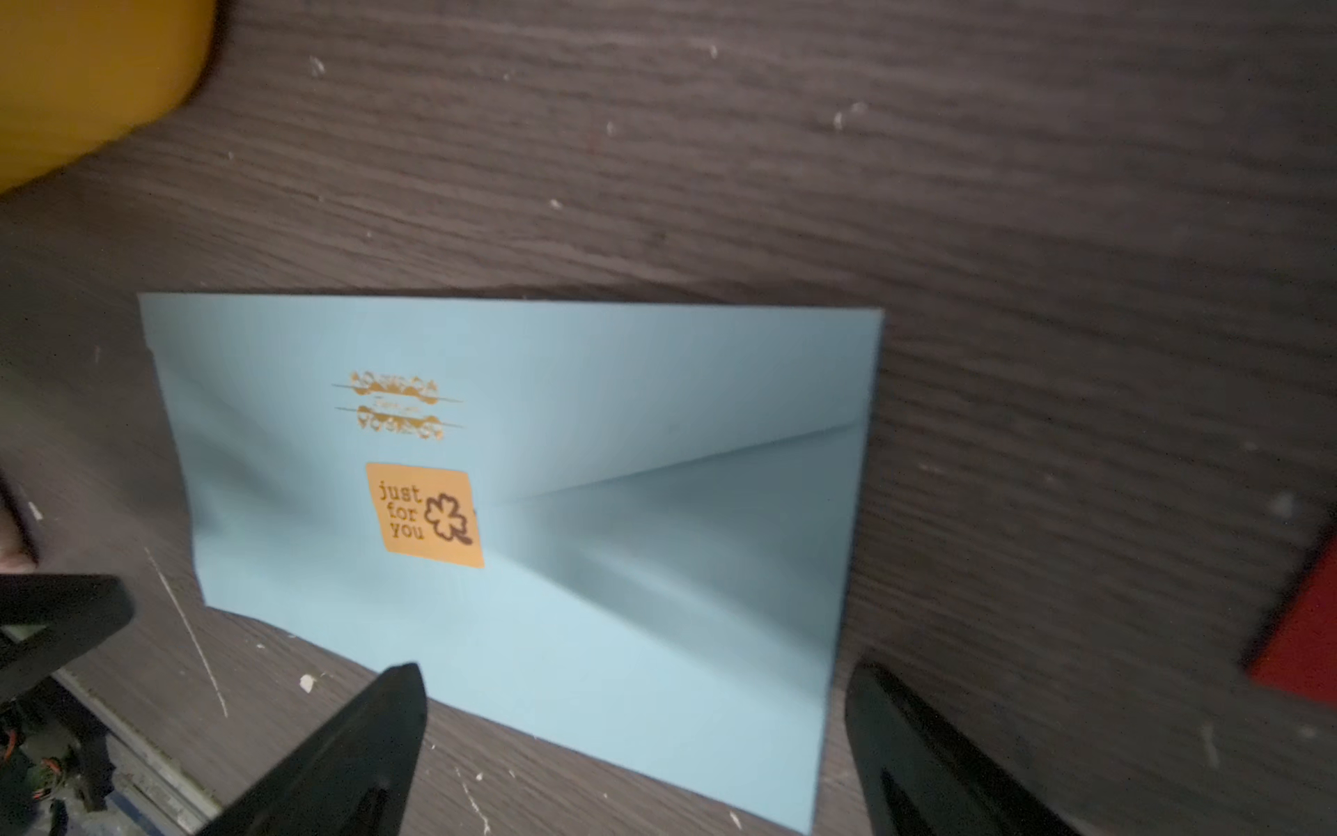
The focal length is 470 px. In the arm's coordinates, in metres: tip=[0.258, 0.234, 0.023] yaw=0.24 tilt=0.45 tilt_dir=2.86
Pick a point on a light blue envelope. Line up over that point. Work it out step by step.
Light blue envelope: pixel (652, 437)
Going straight down, the gripper lands at: (677, 639)
Error right in the picture ≈ -0.006 m
Error up in the picture ≈ 0.046 m
Picture right, in the arm's axes = (cos(yaw), sin(yaw)) = (cos(0.24), sin(0.24)) = (0.971, 0.238)
Picture up, in the arm's axes = (-sin(yaw), cos(yaw)) = (-0.238, 0.971)
Move = error right × picture right + error up × picture up = -0.006 × (0.971, 0.238) + 0.046 × (-0.238, 0.971) = (-0.017, 0.043) m
Goal = tip + move = (0.258, 0.234) + (-0.017, 0.043) = (0.241, 0.277) m
Distance to move = √((-0.017)² + 0.043²) = 0.046 m
Lined up before the move (within 0.02 m)? 0.046 ≥ 0.02, so no
